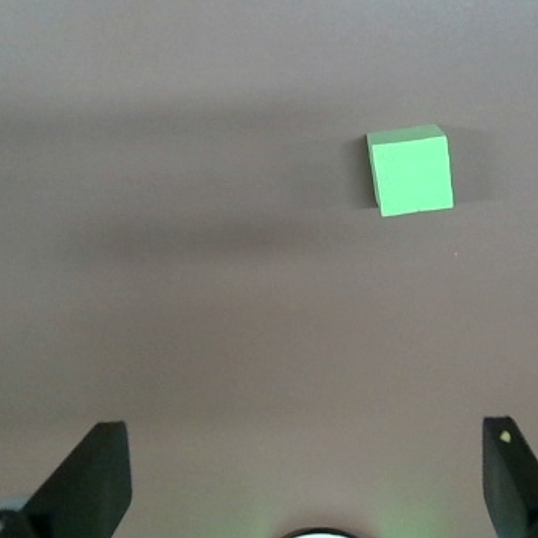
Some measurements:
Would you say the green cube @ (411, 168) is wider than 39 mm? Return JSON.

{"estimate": true}

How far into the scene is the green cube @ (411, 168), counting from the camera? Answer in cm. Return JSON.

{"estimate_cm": 48}

